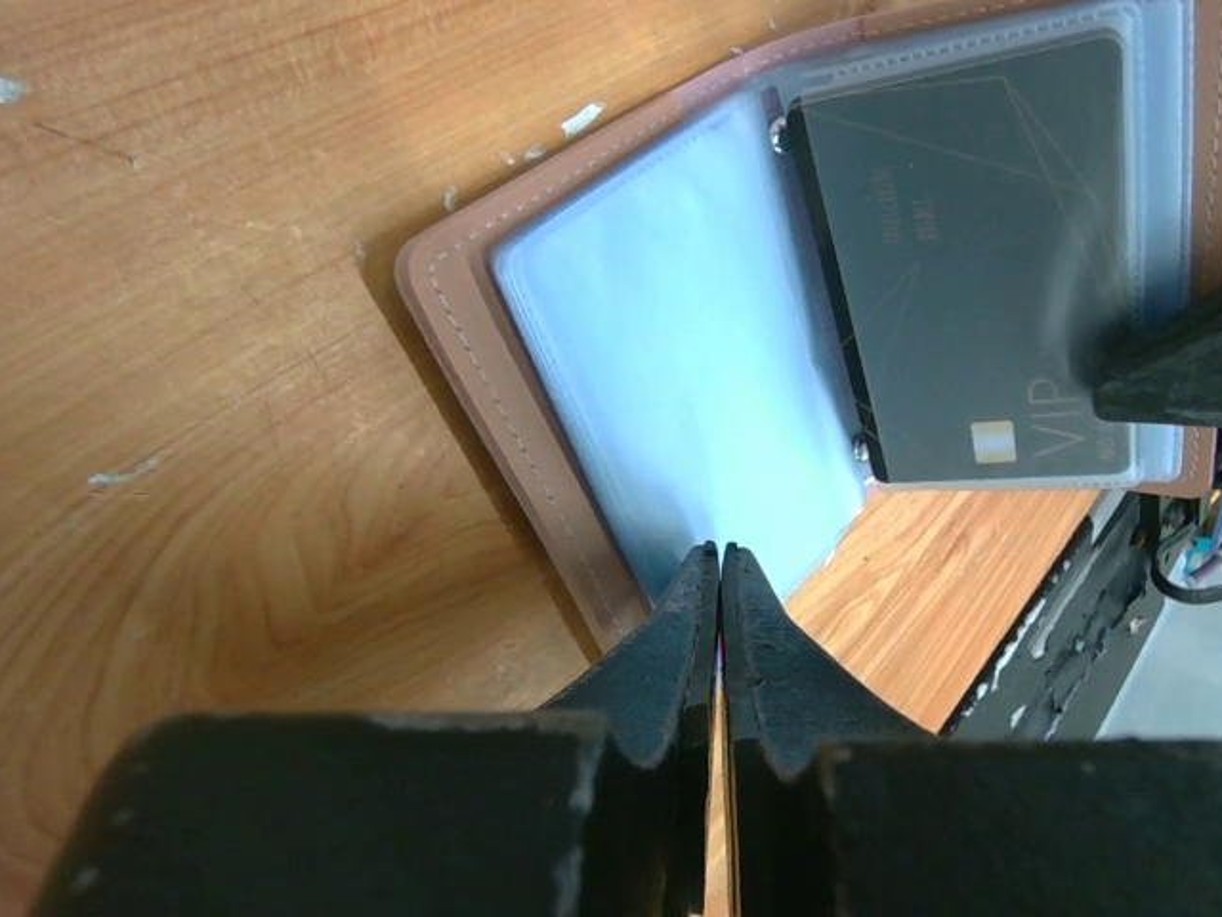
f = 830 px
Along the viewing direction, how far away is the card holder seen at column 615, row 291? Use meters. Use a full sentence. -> The camera is separated from the card holder seen at column 615, row 291 by 0.130 meters.
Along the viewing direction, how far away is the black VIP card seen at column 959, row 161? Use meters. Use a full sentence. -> The camera is separated from the black VIP card seen at column 959, row 161 by 0.139 meters.
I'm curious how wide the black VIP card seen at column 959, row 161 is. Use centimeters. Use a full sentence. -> To grasp the black VIP card seen at column 959, row 161, the gripper must open about 5.3 centimeters.
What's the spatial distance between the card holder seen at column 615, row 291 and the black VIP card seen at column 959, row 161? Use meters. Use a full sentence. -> Taking depth into account, the card holder seen at column 615, row 291 and the black VIP card seen at column 959, row 161 are 0.062 meters apart.
